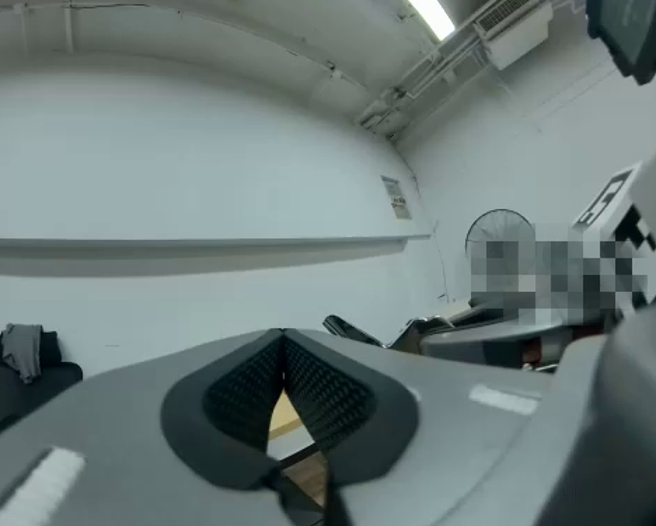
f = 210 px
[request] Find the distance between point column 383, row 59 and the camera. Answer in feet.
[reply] Roughly 5.8 feet from the viewpoint.
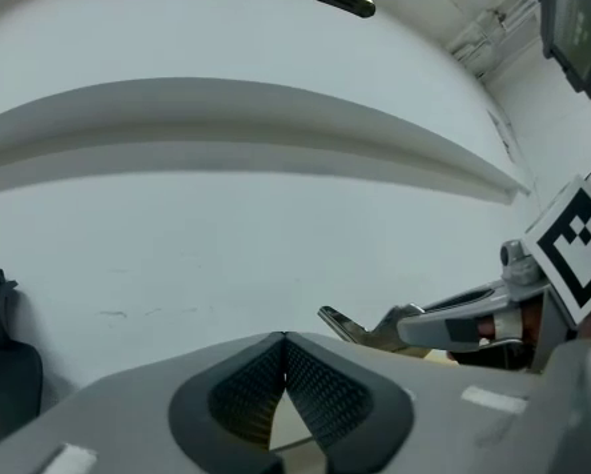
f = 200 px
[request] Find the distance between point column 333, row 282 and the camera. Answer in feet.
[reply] Roughly 1.8 feet from the viewpoint.
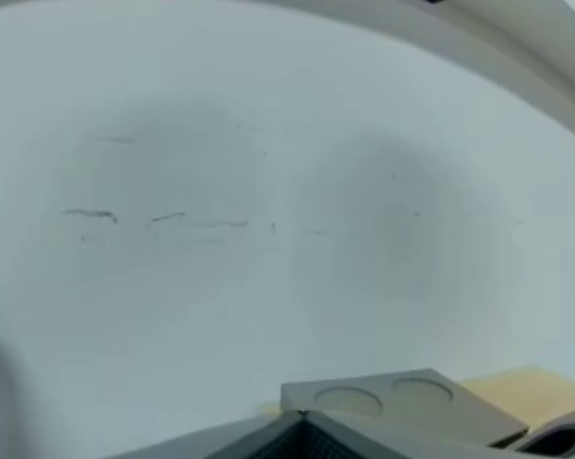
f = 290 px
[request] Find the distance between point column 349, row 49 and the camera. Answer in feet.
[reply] Roughly 1.4 feet from the viewpoint.
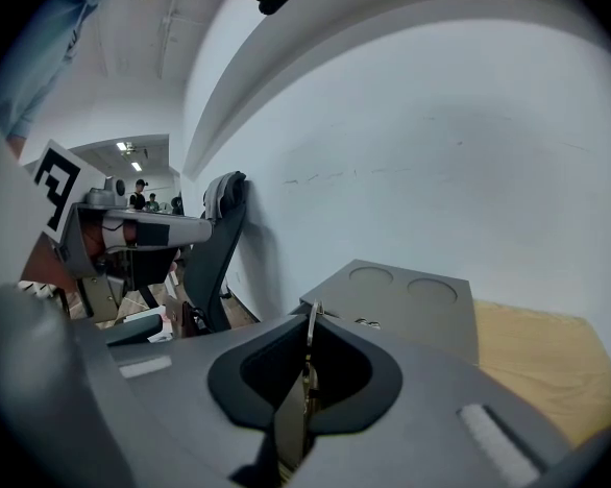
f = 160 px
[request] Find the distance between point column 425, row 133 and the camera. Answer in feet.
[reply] Roughly 0.7 feet from the viewpoint.
